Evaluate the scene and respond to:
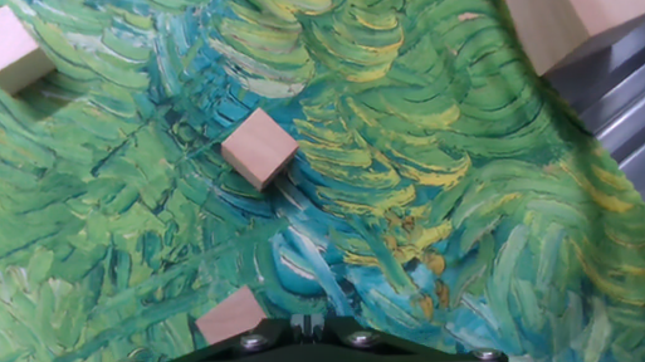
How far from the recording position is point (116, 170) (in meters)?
0.315

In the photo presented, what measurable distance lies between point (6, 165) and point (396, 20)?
240 mm

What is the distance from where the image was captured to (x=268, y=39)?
0.337m

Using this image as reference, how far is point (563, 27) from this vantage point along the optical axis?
0.321 metres

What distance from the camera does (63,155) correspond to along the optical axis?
0.312 metres

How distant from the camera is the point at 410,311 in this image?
0.320 metres

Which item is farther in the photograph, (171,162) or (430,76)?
(430,76)

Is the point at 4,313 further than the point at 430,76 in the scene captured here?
No

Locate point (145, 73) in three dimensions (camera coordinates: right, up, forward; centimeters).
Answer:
(-10.2, 6.2, 32.6)

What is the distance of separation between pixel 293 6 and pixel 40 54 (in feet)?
0.474

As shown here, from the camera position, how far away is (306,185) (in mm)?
328

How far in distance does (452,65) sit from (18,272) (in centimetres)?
27.3

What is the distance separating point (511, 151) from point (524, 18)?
0.269ft

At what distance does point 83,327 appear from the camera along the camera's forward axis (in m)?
0.299

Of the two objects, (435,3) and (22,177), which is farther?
(435,3)

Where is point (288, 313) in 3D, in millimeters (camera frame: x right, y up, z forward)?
(-19, -73, 316)

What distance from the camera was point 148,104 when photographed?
324 mm

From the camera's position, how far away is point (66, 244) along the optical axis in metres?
0.305

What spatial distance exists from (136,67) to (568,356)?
0.299m

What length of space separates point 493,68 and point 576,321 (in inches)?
6.19

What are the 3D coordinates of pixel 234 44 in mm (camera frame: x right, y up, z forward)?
(-52, 81, 335)
